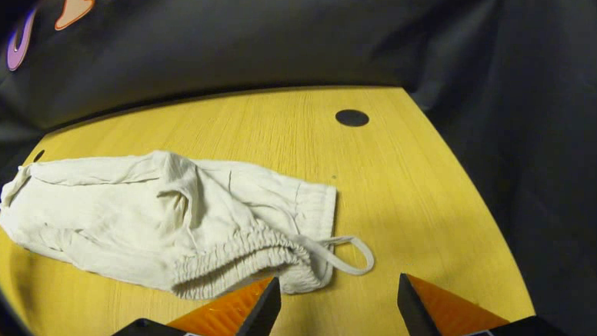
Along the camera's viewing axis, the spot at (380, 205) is 0.233 metres out.
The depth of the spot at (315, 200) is 0.235 metres.
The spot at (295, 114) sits 0.372 metres from the camera.
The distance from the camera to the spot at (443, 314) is 0.078 metres.
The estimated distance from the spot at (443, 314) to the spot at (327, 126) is 0.304 metres.
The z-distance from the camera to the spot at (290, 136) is 0.329 metres.
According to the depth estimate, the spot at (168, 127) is 0.378 metres from the camera.
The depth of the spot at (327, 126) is 0.345 metres.
